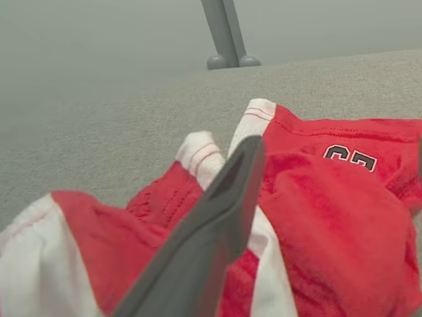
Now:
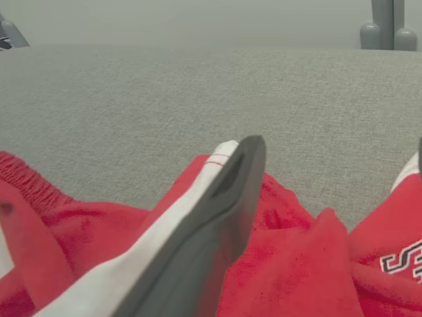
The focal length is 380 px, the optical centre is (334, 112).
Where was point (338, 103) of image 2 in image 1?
[156, 114]
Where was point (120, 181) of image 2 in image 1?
out of view
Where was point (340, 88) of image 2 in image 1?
[160, 102]
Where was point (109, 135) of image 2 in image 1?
out of view
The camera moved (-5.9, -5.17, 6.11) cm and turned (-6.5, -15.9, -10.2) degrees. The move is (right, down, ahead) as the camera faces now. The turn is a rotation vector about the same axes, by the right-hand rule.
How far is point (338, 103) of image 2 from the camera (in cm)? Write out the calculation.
Same point in image 1: (156, 114)
Lens distortion: small
Without the rotation = (156, 114) rotated by (6.5, 15.9, 10.2) degrees = (277, 52)
Parallax in x = 277 − 338 = -61 px
Pixels from centre = 277 − 334 = -57 px
Depth = (focal length × move right − pixels from centre × move ahead) / parallax = (380 × (-5.9) − (-57) × 6.11) / (-61) = (-2242 − (-348.27)) / (-61) = -1893.73 / (-61) = 31.0 cm
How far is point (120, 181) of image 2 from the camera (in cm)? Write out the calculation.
Same point in image 1: out of view, so can't triangulate
Depth ≈ 26.9 cm
